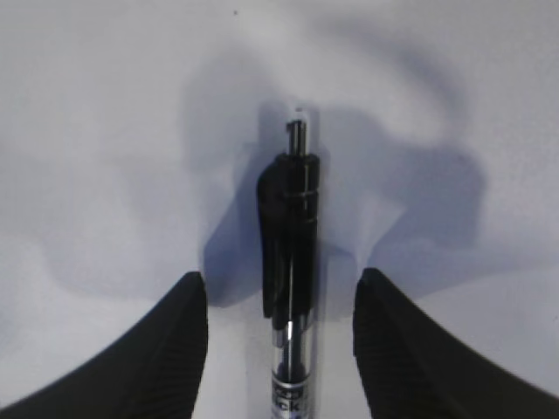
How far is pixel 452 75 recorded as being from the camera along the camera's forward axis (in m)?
0.101

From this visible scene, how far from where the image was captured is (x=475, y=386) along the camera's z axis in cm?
6.7

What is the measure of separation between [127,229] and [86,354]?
48mm

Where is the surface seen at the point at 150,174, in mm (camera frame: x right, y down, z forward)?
(-35, -5, 114)

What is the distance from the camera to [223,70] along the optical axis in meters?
0.104

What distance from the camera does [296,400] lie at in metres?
0.125

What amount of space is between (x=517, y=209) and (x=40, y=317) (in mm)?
141

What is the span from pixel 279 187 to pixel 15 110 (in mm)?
71

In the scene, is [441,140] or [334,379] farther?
[334,379]

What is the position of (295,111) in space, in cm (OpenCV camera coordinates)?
(0.4, -2.0, 10.6)

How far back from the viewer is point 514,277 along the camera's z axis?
11.9 cm

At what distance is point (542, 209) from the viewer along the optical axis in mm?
111

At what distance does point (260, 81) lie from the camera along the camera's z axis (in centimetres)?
10.4

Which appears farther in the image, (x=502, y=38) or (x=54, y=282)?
(x=54, y=282)

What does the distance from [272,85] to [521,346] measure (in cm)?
10.4

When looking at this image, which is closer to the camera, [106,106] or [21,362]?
[106,106]

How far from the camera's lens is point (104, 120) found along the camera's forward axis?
0.361 ft

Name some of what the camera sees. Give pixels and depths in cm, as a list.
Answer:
- pen (292, 263): 11.1 cm
